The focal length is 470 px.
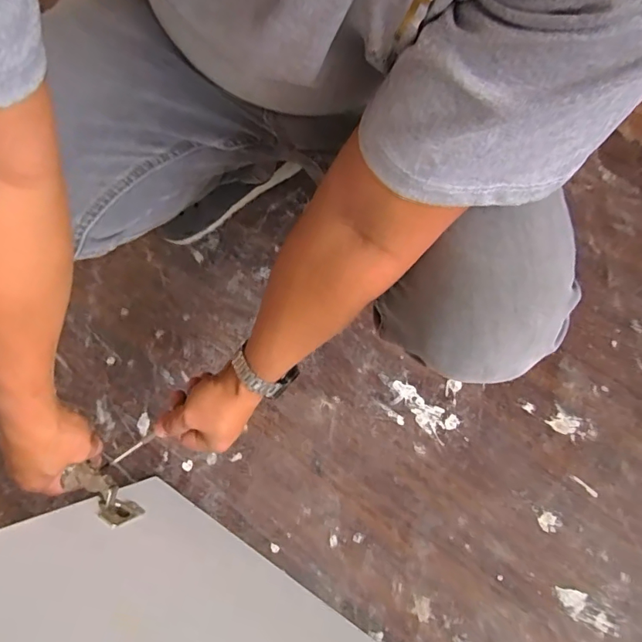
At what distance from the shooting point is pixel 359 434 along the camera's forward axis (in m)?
0.621

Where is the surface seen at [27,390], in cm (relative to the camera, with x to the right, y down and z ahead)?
(-23.6, 5.7, 37.9)

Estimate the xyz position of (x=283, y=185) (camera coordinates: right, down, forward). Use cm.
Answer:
(-5.7, -21.0, 74.1)

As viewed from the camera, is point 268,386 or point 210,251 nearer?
point 268,386

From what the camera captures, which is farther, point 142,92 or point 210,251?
point 210,251

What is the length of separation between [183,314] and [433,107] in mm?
528

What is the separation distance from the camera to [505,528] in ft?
1.901

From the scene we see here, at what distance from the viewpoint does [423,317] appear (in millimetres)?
336

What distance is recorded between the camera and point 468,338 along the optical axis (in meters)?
0.317

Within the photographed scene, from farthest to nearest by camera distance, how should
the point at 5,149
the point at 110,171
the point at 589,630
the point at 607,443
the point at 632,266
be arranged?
1. the point at 632,266
2. the point at 607,443
3. the point at 589,630
4. the point at 110,171
5. the point at 5,149

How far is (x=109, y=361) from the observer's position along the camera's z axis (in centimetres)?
66.7

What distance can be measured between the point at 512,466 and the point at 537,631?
192mm

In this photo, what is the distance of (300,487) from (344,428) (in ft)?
0.314

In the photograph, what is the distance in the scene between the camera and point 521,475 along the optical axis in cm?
59.5

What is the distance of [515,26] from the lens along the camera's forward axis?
189 millimetres

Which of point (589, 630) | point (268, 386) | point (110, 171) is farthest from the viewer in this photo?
point (589, 630)

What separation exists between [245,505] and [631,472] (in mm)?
493

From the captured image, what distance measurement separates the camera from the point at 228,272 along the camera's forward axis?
0.700 meters

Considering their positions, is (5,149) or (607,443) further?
(607,443)

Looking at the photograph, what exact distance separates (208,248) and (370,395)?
330mm

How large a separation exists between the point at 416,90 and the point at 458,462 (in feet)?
1.579

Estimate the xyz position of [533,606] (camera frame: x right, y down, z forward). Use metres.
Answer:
(0.259, 0.348, 0.550)

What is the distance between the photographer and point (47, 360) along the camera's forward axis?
15.35 inches
